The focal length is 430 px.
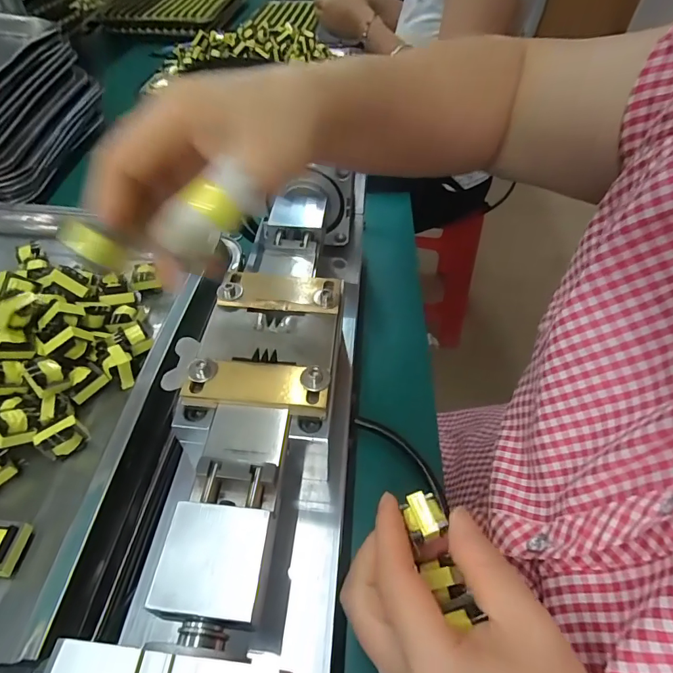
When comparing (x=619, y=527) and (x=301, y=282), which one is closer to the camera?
(x=619, y=527)

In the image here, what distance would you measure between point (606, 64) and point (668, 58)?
5.1 centimetres

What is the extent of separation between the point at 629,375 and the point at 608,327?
2.5 cm

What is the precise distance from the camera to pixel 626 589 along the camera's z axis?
0.617 ft

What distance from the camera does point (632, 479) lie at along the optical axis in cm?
19.7

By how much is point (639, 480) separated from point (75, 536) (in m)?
0.268

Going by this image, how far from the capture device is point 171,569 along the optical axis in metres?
0.159

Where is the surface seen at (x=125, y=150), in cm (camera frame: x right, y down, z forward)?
(-8.8, -7.6, 17.6)

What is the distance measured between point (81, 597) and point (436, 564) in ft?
0.623

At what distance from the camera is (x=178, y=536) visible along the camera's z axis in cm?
16.7

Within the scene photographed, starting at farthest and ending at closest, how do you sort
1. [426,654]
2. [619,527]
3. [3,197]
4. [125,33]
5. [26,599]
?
[125,33] > [3,197] > [26,599] > [619,527] > [426,654]

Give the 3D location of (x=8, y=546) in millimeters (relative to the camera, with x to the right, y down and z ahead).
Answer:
(-169, 108, 212)

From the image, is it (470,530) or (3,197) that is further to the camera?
(3,197)

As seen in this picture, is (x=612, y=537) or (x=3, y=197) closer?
(x=612, y=537)

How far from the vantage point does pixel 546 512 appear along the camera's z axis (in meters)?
0.238

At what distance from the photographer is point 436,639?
0.164 m

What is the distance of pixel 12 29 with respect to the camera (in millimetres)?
577

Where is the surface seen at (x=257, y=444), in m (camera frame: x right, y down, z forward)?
(-0.039, 0.052, 0.206)

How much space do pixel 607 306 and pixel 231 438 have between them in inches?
7.73

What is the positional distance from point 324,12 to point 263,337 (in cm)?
86.5

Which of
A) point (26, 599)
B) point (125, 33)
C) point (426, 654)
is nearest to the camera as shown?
point (426, 654)

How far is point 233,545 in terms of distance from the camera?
16.8 cm

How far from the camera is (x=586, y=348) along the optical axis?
0.226 meters
